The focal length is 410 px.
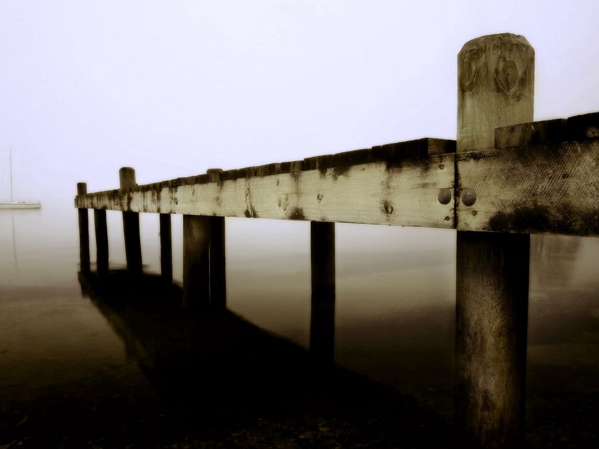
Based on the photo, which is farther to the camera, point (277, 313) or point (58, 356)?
point (277, 313)

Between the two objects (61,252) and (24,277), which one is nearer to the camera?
(24,277)

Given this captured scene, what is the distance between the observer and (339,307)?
22.2ft

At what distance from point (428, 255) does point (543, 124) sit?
37.6 ft

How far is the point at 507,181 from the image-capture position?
176 cm

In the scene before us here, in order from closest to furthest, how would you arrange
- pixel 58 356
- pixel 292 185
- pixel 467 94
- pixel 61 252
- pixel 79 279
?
pixel 467 94, pixel 292 185, pixel 58 356, pixel 79 279, pixel 61 252

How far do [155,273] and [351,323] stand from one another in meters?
6.00

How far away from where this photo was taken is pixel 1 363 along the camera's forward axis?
429 centimetres

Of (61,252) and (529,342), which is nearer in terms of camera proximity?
(529,342)

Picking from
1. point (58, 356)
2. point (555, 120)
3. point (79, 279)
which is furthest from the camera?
point (79, 279)

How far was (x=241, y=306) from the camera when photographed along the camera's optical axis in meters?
6.91

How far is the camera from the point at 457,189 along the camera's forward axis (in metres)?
1.94

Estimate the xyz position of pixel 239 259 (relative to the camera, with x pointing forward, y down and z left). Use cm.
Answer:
(1239, 105, 184)

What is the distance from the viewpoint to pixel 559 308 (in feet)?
21.9

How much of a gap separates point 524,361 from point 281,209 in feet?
6.05

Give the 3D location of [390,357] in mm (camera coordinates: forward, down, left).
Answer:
(4667, 1473, -1005)

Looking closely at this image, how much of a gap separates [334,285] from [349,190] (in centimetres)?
491

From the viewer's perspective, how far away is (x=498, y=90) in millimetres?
1896

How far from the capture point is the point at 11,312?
6.46 meters

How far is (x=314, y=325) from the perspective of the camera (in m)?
5.83

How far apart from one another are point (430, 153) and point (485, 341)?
3.12 ft

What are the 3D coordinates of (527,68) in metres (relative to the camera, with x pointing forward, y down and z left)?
(1.90, -0.69, -1.00)

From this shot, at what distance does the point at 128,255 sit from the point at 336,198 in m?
8.41
